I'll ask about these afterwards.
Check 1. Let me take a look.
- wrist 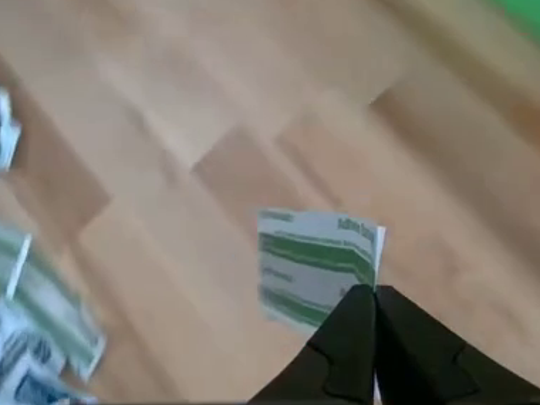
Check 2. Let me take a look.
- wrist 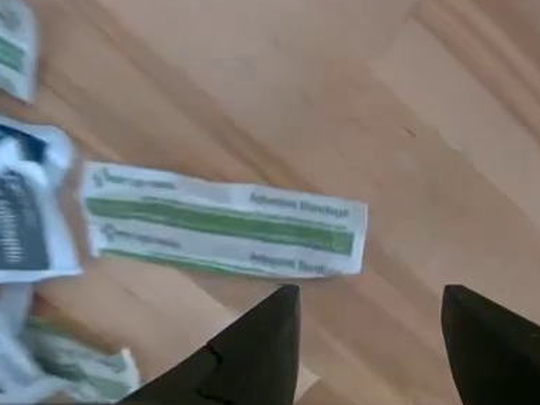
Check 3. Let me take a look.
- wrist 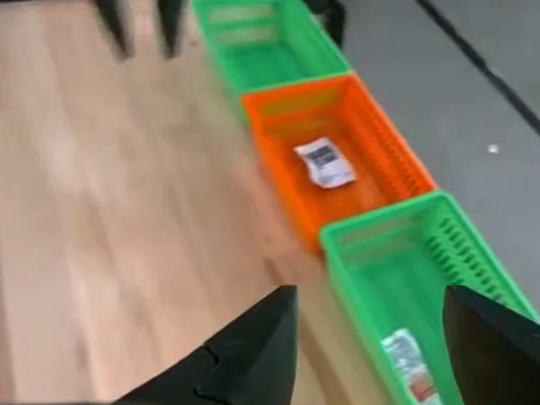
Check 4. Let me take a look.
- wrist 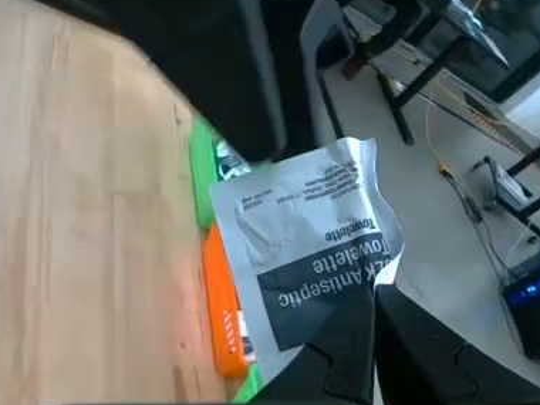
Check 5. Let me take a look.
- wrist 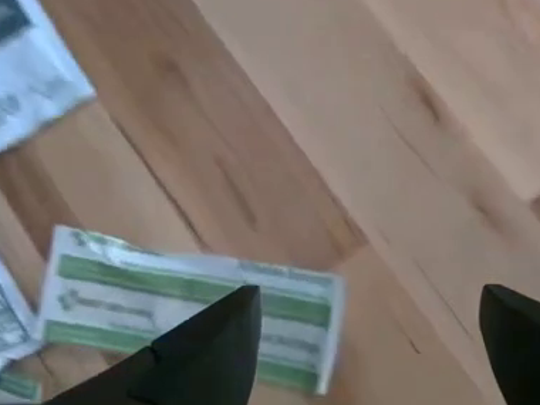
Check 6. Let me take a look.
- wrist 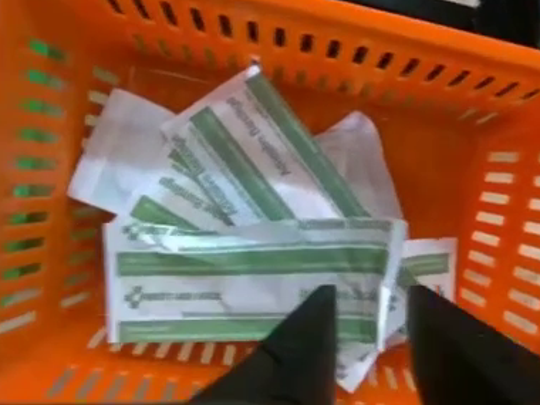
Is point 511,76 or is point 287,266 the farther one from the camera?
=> point 287,266
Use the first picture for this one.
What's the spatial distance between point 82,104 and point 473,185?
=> 22.6 centimetres
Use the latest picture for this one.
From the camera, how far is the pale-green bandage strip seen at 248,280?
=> 13.4 centimetres
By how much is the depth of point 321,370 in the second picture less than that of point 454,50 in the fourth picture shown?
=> 276.0 centimetres
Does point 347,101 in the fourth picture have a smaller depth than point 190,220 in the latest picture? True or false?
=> false
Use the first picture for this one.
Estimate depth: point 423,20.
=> 23.6 centimetres
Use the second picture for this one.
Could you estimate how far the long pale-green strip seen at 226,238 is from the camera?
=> 14.7 centimetres
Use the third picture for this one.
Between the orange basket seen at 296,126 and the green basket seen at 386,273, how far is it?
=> 16.6 centimetres
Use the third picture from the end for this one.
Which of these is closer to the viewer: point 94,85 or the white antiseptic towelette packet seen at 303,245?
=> the white antiseptic towelette packet seen at 303,245
